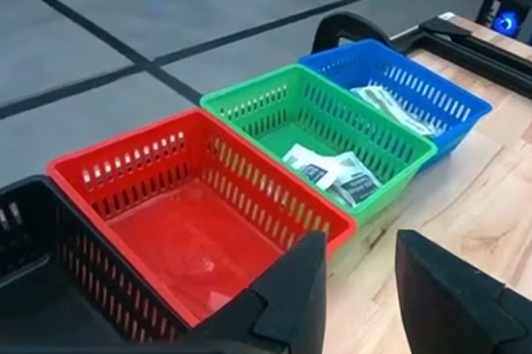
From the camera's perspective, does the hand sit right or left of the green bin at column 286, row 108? Right
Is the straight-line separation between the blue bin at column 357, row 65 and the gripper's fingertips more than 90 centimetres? Nope
